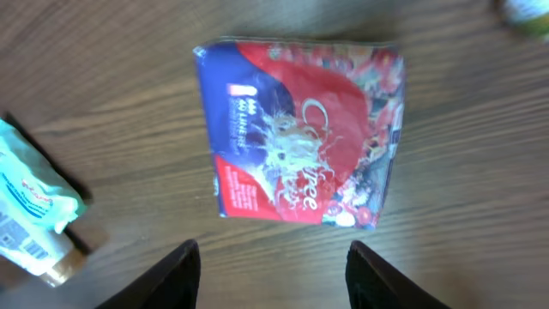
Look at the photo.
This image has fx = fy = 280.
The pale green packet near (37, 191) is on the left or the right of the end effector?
Left
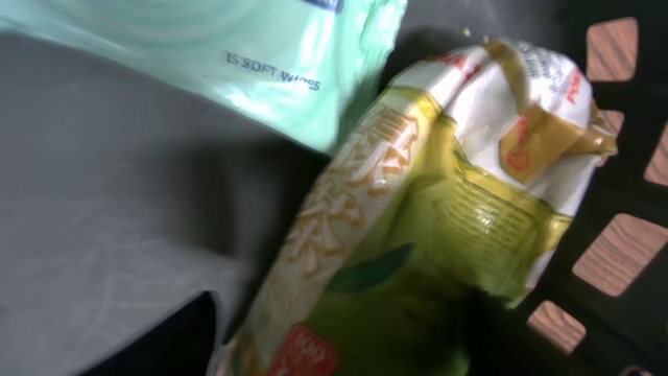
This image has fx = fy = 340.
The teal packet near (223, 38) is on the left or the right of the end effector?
Left
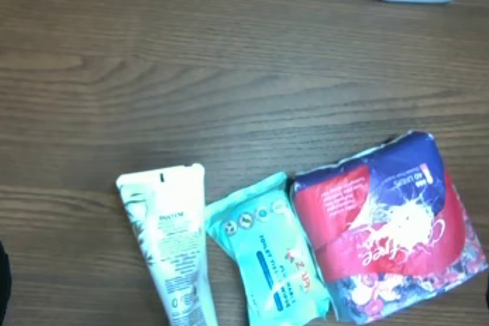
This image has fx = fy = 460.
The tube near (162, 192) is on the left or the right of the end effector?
Left
